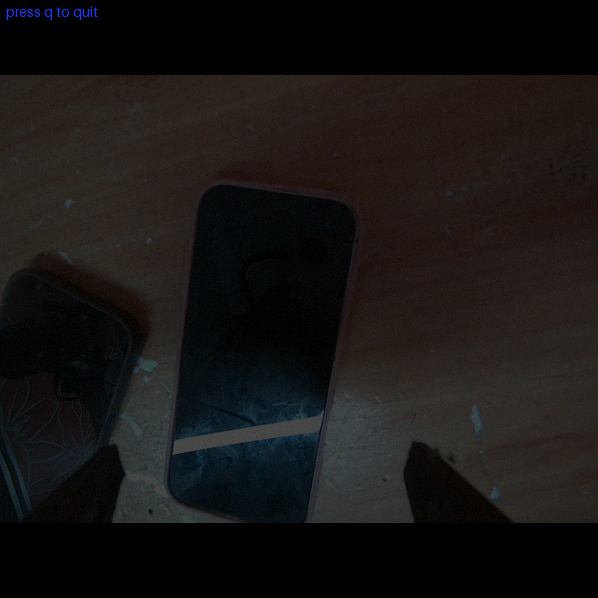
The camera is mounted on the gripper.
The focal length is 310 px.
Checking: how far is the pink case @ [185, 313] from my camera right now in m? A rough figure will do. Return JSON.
{"value_m": 0.14}
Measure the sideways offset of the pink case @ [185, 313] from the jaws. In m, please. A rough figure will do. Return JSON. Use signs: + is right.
{"right_m": -0.04}
